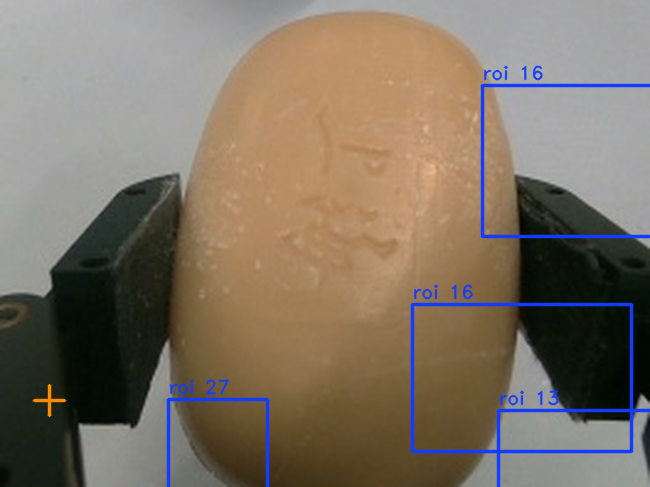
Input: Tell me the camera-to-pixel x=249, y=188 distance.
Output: ~3.2 inches
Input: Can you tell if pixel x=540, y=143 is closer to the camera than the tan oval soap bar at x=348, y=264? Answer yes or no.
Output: no
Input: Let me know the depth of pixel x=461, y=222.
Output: ~3.1 inches
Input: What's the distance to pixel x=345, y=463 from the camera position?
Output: ~2.9 inches
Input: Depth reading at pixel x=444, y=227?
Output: ~3.1 inches
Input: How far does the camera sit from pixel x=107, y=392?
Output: ~3.0 inches
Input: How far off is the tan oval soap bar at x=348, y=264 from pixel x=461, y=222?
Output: ~0.7 inches
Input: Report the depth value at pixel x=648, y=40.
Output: ~8.6 inches
